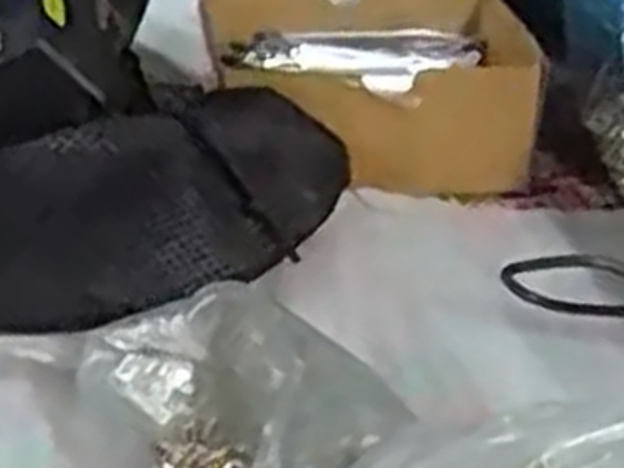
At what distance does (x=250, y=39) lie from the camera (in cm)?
70.1

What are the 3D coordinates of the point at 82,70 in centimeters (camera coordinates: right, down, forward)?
(-9.0, -6.4, 54.6)

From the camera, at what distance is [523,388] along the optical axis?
1.729ft

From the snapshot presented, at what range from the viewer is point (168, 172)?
56.2cm

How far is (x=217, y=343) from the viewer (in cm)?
49.4

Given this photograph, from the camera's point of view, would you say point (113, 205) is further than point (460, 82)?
No

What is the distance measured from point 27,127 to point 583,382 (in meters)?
0.243

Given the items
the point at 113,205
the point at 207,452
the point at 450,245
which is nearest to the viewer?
the point at 207,452

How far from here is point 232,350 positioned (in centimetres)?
49.3

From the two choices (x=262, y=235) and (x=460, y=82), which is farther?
(x=460, y=82)

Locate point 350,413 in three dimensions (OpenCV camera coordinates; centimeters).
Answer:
(1.3, 6.2, 45.9)

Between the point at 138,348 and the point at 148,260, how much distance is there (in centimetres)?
6.1

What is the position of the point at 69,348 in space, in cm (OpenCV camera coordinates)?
(-8.8, 4.2, 50.1)

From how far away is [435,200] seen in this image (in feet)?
2.118

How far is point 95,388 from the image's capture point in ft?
1.581

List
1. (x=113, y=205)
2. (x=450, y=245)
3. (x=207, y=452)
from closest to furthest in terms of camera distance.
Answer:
(x=207, y=452), (x=113, y=205), (x=450, y=245)

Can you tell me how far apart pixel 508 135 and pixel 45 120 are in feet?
0.715

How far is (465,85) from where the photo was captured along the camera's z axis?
62.4 centimetres

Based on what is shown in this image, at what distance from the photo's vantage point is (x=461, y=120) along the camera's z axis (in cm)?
62.9

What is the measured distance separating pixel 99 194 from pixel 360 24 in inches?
9.64

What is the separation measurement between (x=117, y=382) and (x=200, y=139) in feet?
0.427

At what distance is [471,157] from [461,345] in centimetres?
12.0

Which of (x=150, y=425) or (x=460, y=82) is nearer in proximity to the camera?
(x=150, y=425)
